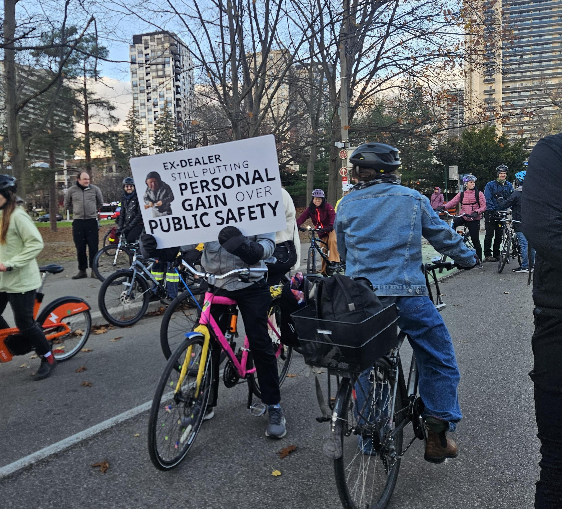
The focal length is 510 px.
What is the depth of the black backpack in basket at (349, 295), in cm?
235.5
